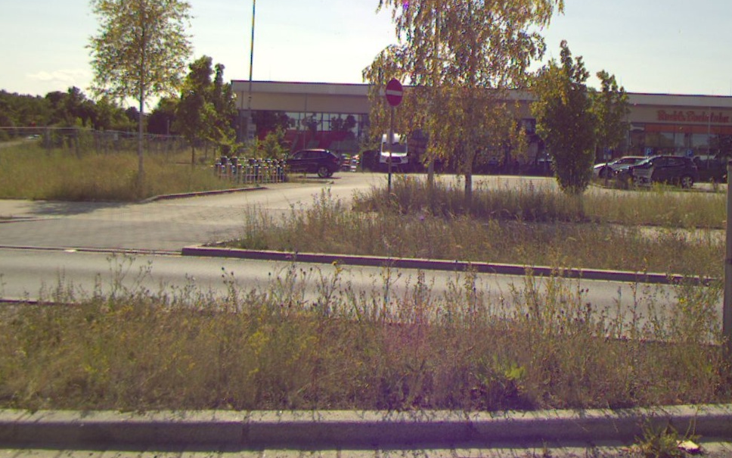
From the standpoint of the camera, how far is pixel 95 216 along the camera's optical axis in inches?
531

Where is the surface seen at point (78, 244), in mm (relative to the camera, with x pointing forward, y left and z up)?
(10378, 3845, -168)

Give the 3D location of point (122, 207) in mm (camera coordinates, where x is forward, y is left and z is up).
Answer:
(14968, 4736, 440)

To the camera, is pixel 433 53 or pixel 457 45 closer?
pixel 457 45

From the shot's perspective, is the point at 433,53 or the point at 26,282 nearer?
the point at 26,282

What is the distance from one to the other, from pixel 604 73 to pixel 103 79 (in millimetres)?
26687

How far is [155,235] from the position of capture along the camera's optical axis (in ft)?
36.8

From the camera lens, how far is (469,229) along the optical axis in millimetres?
10612

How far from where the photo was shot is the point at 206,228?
39.9 ft

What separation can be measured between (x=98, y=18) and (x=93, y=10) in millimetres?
355

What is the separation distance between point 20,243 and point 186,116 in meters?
24.1

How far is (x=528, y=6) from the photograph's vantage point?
17.0m

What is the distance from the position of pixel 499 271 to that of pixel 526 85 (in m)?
8.48

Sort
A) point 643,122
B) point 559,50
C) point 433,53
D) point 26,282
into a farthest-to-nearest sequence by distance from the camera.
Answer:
point 643,122, point 559,50, point 433,53, point 26,282

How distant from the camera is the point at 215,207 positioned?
1509 cm

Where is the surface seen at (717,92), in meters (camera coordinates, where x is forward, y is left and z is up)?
(55.88, -27.50, 10.16)

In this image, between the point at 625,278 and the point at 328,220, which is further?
the point at 328,220

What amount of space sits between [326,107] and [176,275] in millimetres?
56355

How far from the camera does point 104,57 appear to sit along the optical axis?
19.0m

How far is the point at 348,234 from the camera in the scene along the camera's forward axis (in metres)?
10.8

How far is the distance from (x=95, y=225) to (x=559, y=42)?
15271mm

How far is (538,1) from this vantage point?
664 inches

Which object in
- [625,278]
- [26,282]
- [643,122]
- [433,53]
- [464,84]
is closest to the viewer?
[26,282]
